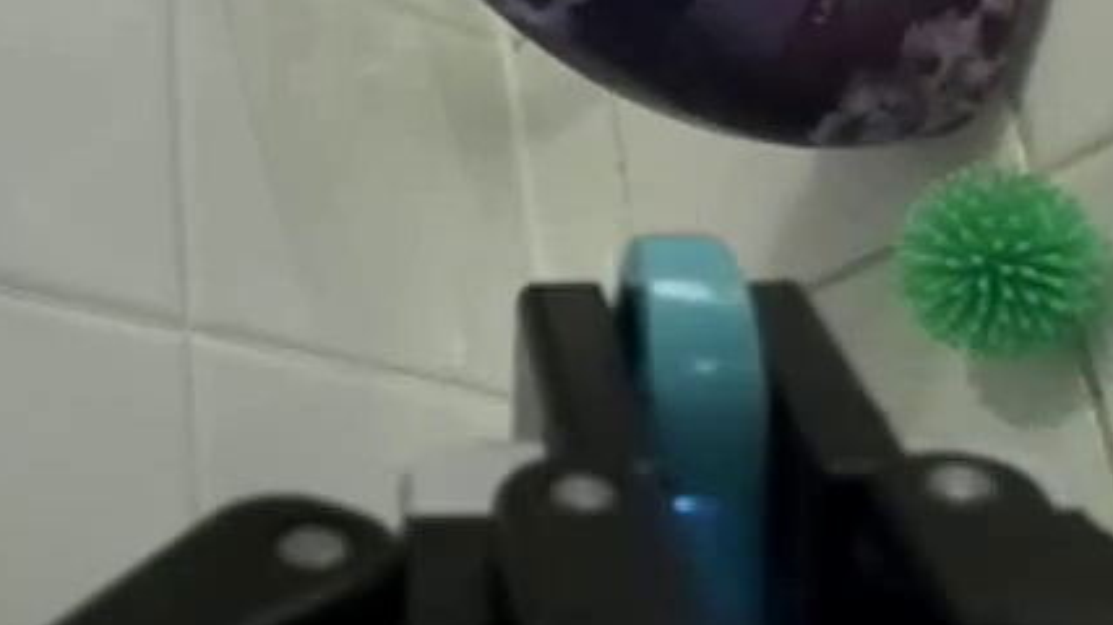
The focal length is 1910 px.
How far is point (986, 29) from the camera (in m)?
0.397
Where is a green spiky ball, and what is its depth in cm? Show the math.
Pixel: (1010, 269)
Endpoints: (985, 359), (1030, 177)
Size in the image = sqrt((1030 - 985)^2 + (359 - 177)^2) = 187 px
Actual size ≈ 3.7 cm
Distance from the camera = focal length * actual size / size in the image = 1910 * 3.7 / 187 = 37.8 cm
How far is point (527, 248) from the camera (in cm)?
51.5
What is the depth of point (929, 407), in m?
0.407
